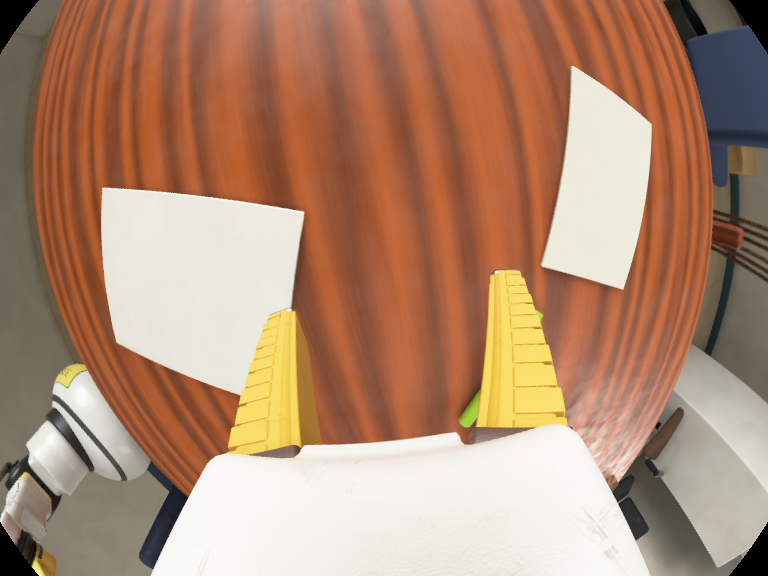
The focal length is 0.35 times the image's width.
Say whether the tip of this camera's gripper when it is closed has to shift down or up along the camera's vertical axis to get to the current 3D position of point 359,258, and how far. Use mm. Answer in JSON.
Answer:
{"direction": "up", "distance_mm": 36}

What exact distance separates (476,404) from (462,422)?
0.03m

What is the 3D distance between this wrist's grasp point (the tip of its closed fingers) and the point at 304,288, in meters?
0.09

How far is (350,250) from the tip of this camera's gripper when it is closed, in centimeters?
6.5

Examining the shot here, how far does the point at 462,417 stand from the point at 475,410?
1.9 centimetres

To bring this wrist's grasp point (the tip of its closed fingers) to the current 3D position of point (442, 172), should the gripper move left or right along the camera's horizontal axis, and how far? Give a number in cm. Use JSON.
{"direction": "right", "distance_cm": 3.7}

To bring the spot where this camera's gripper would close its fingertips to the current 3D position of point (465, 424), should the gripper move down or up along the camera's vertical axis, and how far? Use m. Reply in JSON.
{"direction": "down", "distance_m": 0.130}

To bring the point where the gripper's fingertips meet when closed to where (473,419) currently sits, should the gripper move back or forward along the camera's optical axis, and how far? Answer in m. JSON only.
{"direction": "forward", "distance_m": 0.080}

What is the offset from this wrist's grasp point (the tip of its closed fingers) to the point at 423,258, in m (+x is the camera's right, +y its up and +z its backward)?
(0.024, 0.036, -0.040)

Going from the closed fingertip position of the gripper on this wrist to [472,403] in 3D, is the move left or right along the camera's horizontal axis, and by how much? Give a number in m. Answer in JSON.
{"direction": "right", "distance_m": 0.084}

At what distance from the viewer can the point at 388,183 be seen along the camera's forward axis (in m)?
0.19

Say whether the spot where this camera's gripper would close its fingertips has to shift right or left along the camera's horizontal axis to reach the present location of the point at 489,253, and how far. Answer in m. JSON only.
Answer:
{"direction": "right", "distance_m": 0.079}

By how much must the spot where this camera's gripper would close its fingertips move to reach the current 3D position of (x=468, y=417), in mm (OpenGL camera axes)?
(81, -120, -81)

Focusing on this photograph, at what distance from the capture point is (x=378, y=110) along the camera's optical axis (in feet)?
0.56

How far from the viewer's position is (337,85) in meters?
0.16

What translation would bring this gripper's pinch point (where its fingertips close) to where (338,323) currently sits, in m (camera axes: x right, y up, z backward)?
(-0.045, -0.016, -0.057)

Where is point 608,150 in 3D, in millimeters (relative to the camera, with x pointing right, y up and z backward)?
(213, 131, -171)

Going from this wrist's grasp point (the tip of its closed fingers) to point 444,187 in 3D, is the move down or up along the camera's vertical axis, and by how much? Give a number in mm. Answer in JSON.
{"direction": "up", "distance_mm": 89}

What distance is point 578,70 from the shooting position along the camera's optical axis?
0.478ft
